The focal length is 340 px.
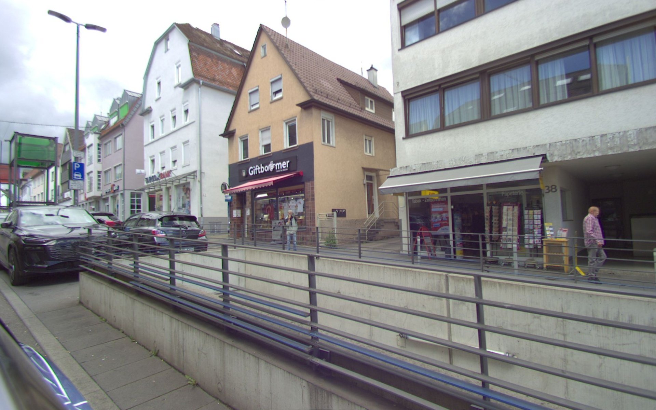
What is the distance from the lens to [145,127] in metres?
29.9

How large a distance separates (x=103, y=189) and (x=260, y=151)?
2809cm

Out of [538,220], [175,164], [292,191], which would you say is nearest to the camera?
[538,220]

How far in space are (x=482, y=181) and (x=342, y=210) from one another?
877 centimetres

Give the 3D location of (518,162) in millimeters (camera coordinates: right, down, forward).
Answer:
(5273, -1093, 9174)

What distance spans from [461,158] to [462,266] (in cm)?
324

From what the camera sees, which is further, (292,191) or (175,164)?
(175,164)

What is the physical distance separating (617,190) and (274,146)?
1640 cm

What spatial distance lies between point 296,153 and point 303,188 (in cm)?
230

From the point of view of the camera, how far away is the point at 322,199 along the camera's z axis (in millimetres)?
16362

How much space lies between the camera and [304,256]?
41.4ft

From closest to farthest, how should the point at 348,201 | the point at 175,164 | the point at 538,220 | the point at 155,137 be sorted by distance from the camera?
the point at 538,220
the point at 348,201
the point at 175,164
the point at 155,137

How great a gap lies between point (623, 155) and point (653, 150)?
62 centimetres

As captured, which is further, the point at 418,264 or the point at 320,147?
the point at 320,147

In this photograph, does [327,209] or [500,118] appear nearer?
[500,118]

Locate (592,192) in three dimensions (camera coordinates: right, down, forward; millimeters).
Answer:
(12818, -541, 16171)

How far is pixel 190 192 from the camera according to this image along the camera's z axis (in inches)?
946

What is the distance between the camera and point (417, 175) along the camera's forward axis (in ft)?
36.9

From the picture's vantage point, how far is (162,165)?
1081 inches

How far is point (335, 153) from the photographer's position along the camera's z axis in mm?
17342

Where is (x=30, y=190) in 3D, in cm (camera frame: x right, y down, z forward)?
(-6427, -292, 7485)

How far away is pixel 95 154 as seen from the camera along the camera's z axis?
124ft

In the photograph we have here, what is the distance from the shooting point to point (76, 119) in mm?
12120
